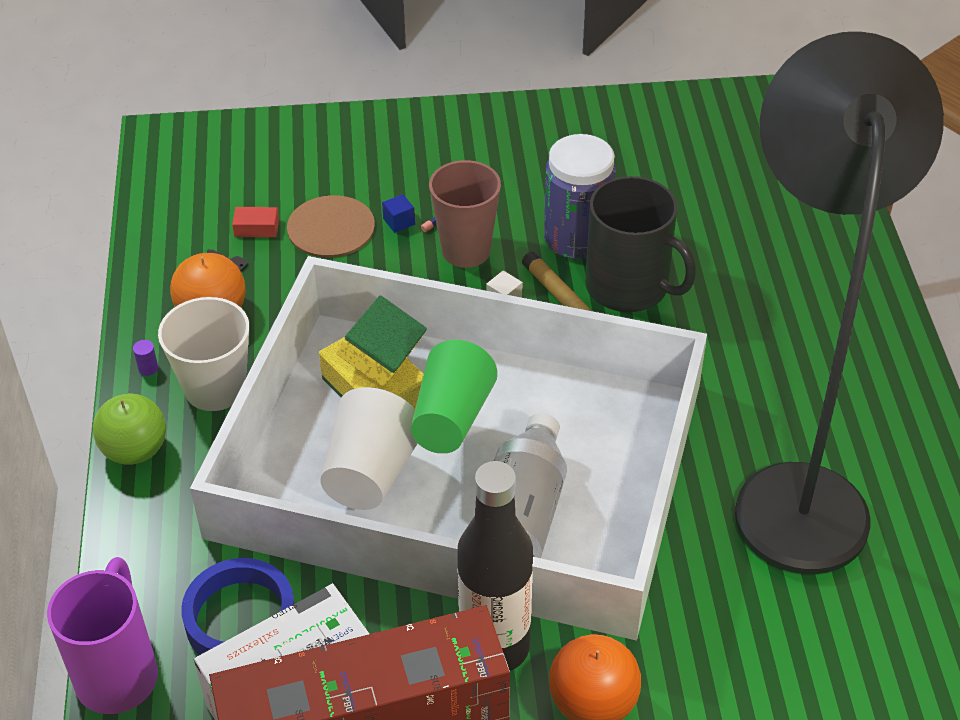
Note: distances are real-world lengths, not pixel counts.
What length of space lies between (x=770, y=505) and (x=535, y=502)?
22.1 cm

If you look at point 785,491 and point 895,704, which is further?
point 785,491

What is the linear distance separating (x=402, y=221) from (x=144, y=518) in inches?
17.47

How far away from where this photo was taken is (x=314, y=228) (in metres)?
1.673

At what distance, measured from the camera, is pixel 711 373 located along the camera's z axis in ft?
5.035

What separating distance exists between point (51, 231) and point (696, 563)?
5.467 feet

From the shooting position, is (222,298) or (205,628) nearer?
(205,628)

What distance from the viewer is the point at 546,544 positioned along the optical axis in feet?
4.574

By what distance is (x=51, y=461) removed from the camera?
7.735ft

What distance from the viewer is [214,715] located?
1271 millimetres

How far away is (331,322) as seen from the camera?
1581 millimetres

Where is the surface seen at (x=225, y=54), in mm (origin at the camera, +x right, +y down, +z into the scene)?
(-497, -597, 3037)

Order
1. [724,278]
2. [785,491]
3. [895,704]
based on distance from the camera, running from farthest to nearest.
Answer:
[724,278] → [785,491] → [895,704]

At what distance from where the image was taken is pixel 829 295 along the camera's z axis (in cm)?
160.6

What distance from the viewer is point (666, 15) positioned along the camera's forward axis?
3.114m

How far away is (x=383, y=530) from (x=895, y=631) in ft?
1.468

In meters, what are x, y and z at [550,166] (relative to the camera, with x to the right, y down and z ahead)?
(0.072, -0.196, 1.578)
